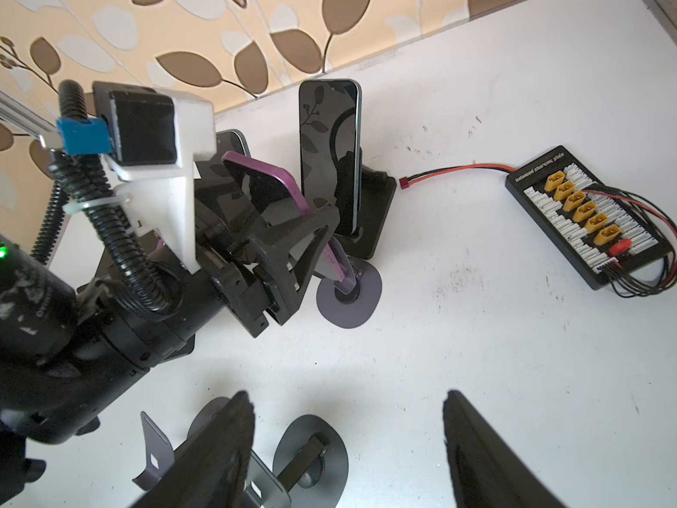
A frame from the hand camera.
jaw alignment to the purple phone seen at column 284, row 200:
Left: 4.7 centimetres and up: 1.6 centimetres.
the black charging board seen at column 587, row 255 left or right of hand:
Right.
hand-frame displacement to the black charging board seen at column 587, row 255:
Right: 23.0 centimetres, down: 4.8 centimetres and forward: 18.3 centimetres.
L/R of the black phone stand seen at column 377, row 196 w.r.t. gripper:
Right.
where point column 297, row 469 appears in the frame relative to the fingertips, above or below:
Below.
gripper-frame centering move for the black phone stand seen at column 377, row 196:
Right: 4.2 centimetres and down: 3.8 centimetres.
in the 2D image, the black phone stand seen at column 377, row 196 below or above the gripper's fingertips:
Above.
